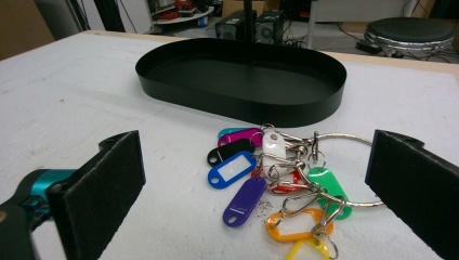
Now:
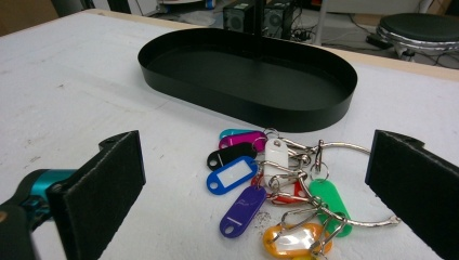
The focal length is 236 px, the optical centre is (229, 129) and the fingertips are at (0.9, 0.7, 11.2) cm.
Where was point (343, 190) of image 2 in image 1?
[341, 175]
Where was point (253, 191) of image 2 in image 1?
[254, 182]
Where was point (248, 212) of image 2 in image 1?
[249, 202]
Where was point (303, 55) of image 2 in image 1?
[294, 58]
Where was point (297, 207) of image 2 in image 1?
[297, 194]
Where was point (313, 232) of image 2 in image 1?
[314, 216]
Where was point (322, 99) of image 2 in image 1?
[314, 94]
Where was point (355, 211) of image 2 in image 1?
[354, 194]
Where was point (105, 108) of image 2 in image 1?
[105, 118]
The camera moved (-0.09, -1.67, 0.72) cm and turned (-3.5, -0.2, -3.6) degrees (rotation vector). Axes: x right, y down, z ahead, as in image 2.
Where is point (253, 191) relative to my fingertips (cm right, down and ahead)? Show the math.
In image 1: (254, 182)
Lens distortion: small
Without the rotation = (254, 182) rotated by (3.5, 0.2, 3.6) degrees = (252, 169)
Disparity in y = 169 − 191 = -22 px
Pixels from centre = 169 − 129 = 40 px
Depth = (focal length × move down − pixels from centre × move ahead) / disparity = (236 × (-1.67) − 40 × 0.72) / (-22) = (-394.12 − 28.8) / (-22) = -422.92 / (-22) = 19.2 cm
Right of the camera = (x − centre x) × depth / focal length = (253 − 229) × 19.2 / 236 = 2.0 cm
Down from the camera = (y − centre y) × depth / focal length = (191 − 129) × 19.2 / 236 = 5.0 cm
Offset = (right, down, depth) − fingertips = (2.0, 5.0, 19.2) − (0.9, 0.7, 11.2) = (1.1, 4.3, 8.0) cm
Between the fingers? no
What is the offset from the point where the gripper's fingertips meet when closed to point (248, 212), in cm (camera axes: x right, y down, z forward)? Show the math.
In image 1: (249, 202)
Lens distortion: small
Without the rotation = (249, 202) rotated by (3.5, 0.2, 3.6) degrees = (245, 188)
Disparity in y = 188 − 212 = -24 px
Pixels from centre = 188 − 129 = 59 px
Depth = (focal length × move down − pixels from centre × move ahead) / disparity = (236 × (-1.67) − 59 × 0.72) / (-24) = (-394.12 − 42.48) / (-24) = -436.6 / (-24) = 18.2 cm
Right of the camera = (x − centre x) × depth / focal length = (248 − 229) × 18.2 / 236 = 1.5 cm
Down from the camera = (y − centre y) × depth / focal length = (212 − 129) × 18.2 / 236 = 6.4 cm
Offset = (right, down, depth) − fingertips = (1.5, 6.4, 18.2) − (0.9, 0.7, 11.2) = (0.6, 5.7, 7.0) cm
Between the fingers? no
